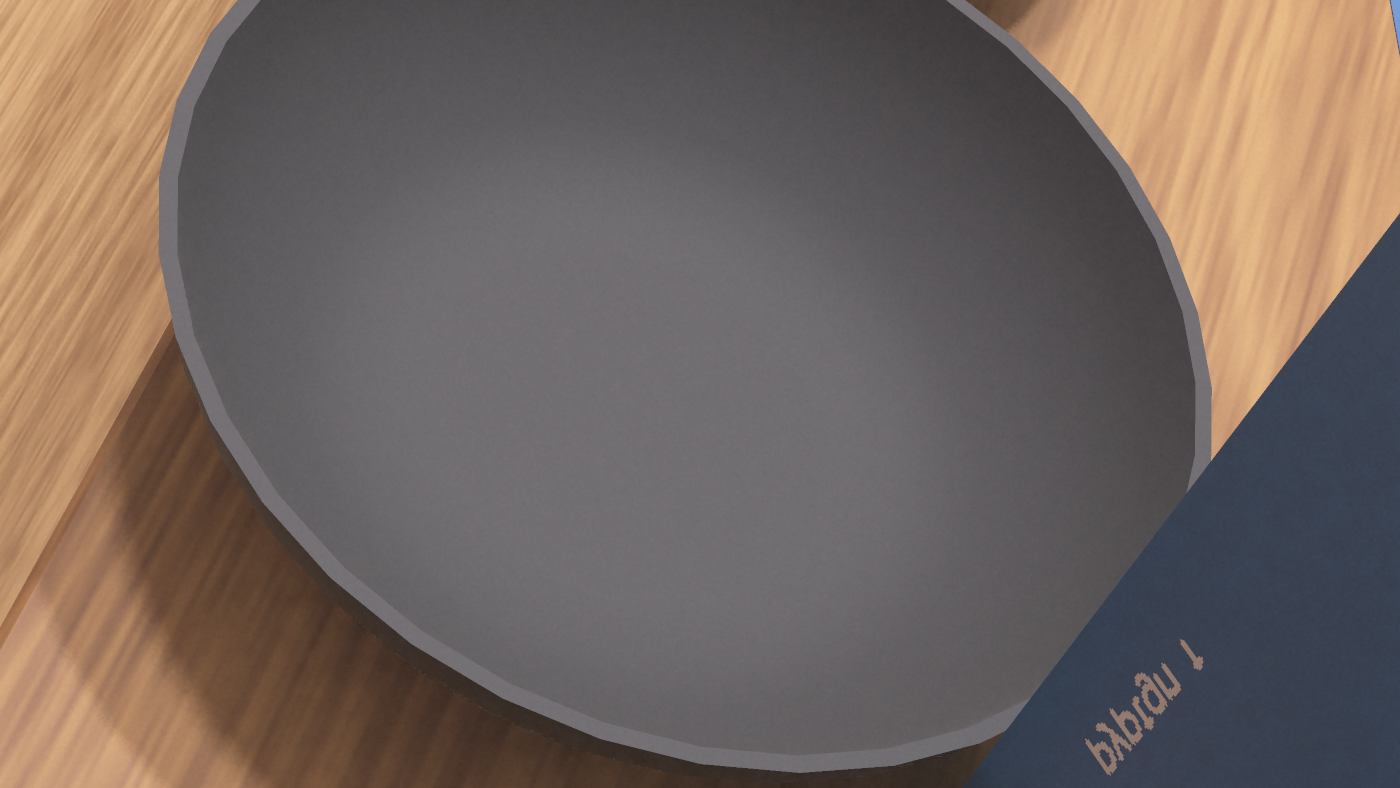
<question>Looking at this photo, what's the depth of the bowl at pixel (684, 358)? Reply in plain English.</question>
<answer>It's roughly 66 centimetres from the lens.</answer>
<question>I'd like the distance from the camera to the spot at (1032, 354). Reply in plain English.</question>
<answer>Somewhere near 66 centimetres.</answer>
<question>Determine whether the spot at (270, 642) or the spot at (153, 328) is closer to the camera. Reply in plain English.</question>
<answer>It's the spot at (270, 642).</answer>
<question>how far away is the bowl at pixel (684, 358) from the spot at (235, 404)
Reply in plain English.</question>
<answer>Just about 9 centimetres.</answer>
<question>Find the depth of the spot at (235, 404). Reply in plain English.</question>
<answer>Estimated at 60 centimetres.</answer>
